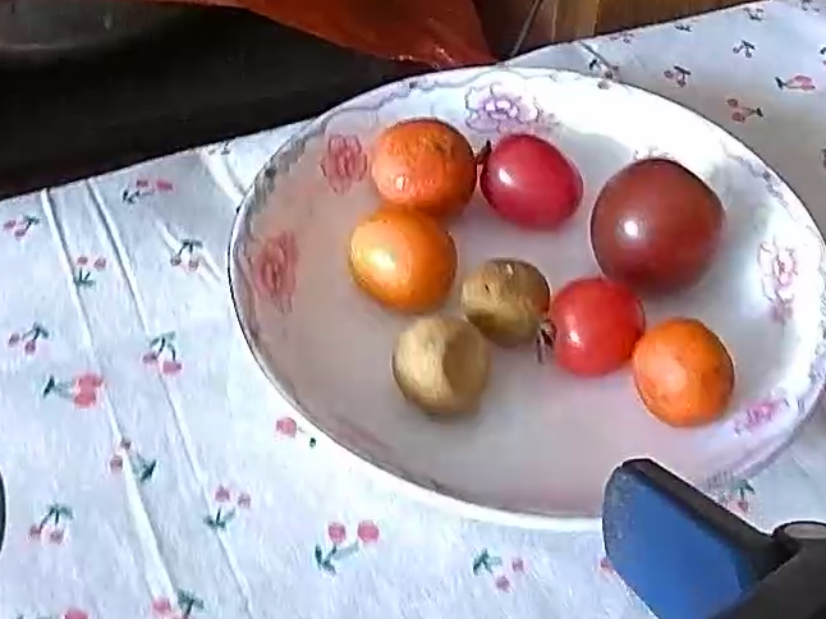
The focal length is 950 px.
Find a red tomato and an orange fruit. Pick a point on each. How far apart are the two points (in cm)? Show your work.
Red tomato: pixel (597, 317), depth ≈ 25.4 cm
Orange fruit: pixel (405, 260), depth ≈ 27.6 cm
Offset in the image plane ≈ 5.4 cm
Depth offset = 27.6 − 25.4 = 2.2 cm
Straight-line distance = √(offset in the image plane² + depth offset²) = √(5.4² + 2.2²) = 5.8 cm
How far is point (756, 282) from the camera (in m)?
0.276
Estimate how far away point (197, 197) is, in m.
0.335
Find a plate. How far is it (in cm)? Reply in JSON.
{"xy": [540, 450], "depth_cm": 24.9}
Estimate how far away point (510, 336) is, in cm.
26.8
